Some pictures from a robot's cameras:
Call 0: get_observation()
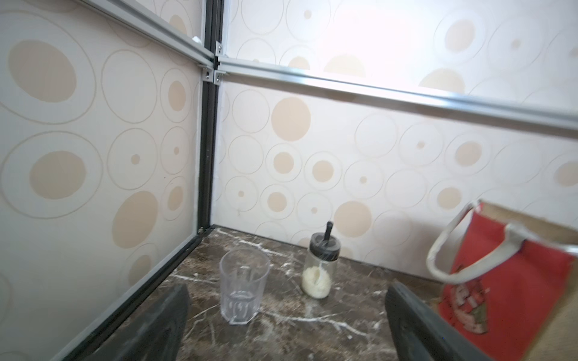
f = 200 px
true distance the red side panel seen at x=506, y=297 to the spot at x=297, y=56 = 55.4 cm
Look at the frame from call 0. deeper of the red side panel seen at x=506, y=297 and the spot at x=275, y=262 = The spot at x=275, y=262
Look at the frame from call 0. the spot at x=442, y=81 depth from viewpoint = 46.3 cm
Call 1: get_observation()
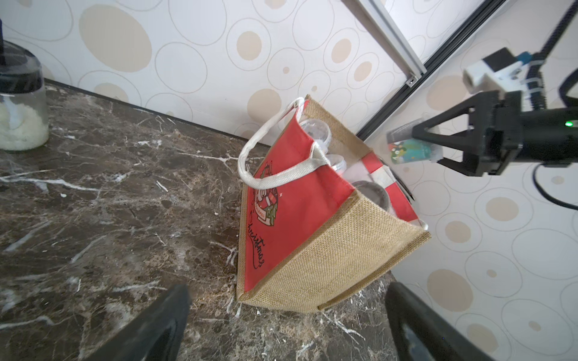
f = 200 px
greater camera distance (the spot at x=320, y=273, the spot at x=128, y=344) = The spot at x=320, y=273
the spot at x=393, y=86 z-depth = 70.6 cm
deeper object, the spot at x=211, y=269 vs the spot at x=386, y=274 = The spot at x=386, y=274
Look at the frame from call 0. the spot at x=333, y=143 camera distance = 53.8 cm
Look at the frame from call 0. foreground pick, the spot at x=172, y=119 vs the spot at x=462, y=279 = The spot at x=462, y=279
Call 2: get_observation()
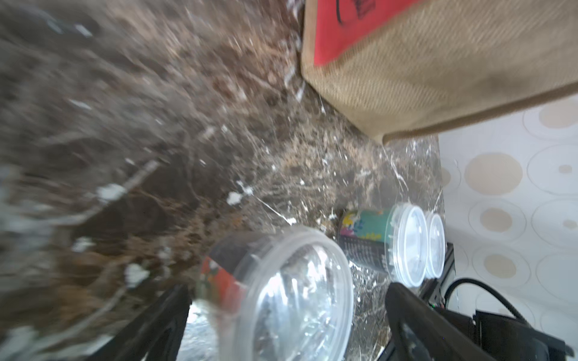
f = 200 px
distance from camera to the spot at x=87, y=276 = 8.9 cm
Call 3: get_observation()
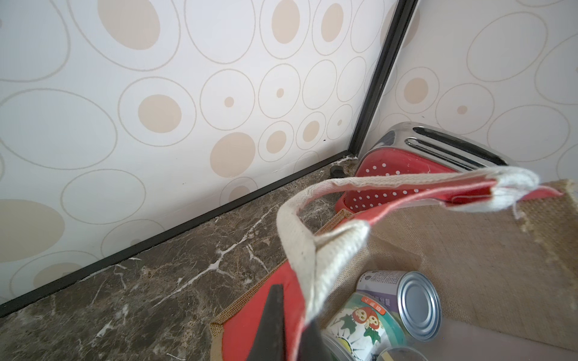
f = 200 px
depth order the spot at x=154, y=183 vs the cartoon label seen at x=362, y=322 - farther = The spot at x=154, y=183
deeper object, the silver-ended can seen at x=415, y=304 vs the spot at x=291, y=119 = The spot at x=291, y=119
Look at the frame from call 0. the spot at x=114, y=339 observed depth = 6.4 cm
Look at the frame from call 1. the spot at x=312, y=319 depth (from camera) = 37.5 cm
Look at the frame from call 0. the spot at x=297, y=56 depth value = 49.5 cm
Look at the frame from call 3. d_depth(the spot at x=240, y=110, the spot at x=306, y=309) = 31.9 cm
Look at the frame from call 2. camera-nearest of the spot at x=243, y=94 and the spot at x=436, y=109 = The spot at x=243, y=94
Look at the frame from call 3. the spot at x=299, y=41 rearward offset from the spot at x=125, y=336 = 9.6 cm
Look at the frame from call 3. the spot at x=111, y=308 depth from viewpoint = 30.4 cm
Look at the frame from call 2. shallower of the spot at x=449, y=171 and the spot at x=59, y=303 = The spot at x=59, y=303
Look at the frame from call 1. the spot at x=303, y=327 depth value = 35.5 cm
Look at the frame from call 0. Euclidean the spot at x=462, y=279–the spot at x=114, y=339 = 41.7 cm
